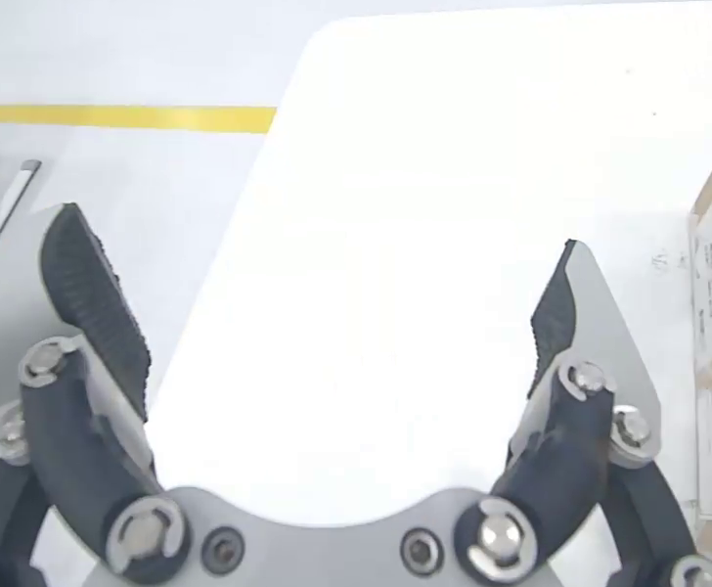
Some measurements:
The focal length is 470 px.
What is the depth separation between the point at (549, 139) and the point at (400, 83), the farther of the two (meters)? 0.072 metres
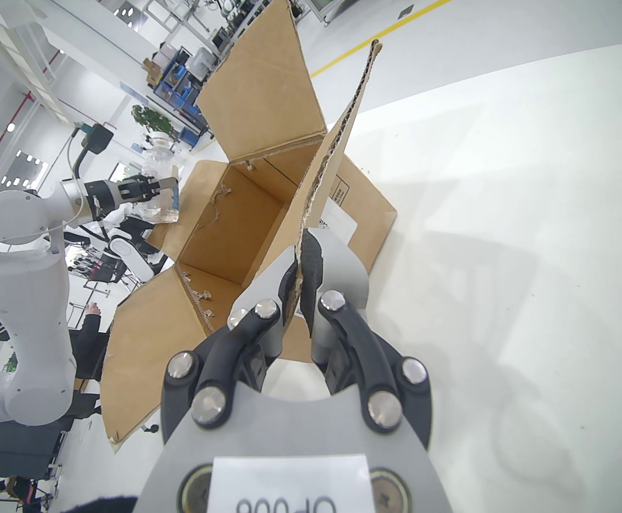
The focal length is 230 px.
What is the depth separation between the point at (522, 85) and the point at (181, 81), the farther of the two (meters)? 4.919 metres
